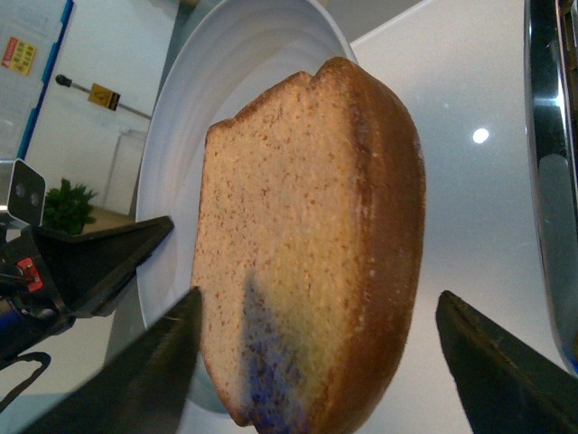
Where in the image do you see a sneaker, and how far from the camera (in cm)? No sneaker in this image
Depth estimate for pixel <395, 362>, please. 8 cm
